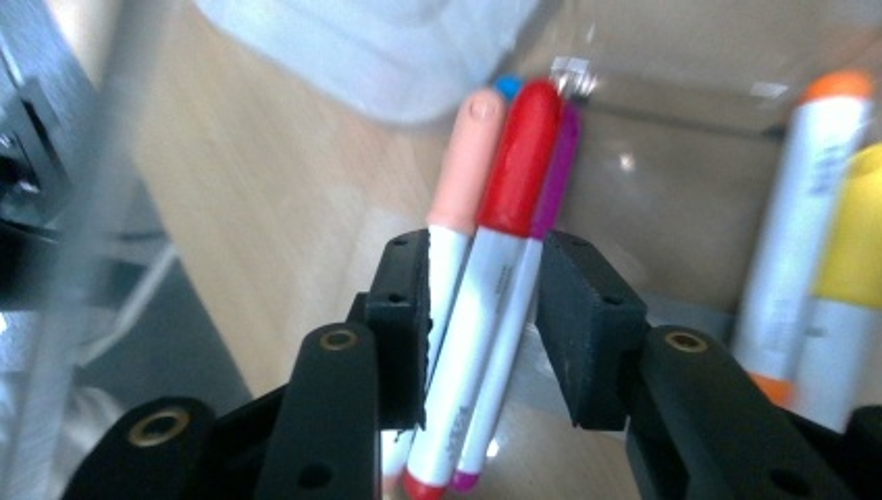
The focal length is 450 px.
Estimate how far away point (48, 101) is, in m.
1.147
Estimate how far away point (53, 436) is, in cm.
23.7
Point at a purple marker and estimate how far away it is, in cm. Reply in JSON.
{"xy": [481, 428], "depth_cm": 15.3}
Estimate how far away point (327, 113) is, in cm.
19.6
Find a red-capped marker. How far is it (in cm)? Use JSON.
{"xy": [523, 161], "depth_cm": 13.9}
